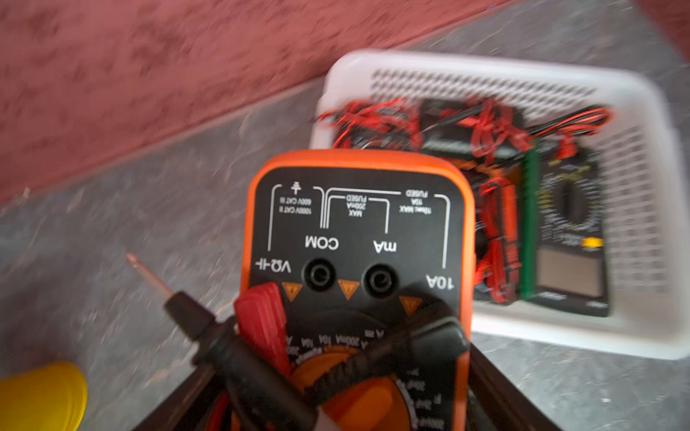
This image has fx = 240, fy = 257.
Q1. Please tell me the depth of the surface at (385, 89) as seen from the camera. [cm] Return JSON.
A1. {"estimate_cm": 30.8}

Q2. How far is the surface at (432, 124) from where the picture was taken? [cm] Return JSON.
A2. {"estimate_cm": 27.5}

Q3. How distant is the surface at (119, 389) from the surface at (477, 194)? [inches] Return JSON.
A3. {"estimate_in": 18.8}

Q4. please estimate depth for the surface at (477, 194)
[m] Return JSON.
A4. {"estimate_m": 0.246}

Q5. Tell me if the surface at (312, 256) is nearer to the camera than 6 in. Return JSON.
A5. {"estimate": true}

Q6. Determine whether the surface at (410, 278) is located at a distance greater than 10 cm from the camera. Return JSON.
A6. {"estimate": false}

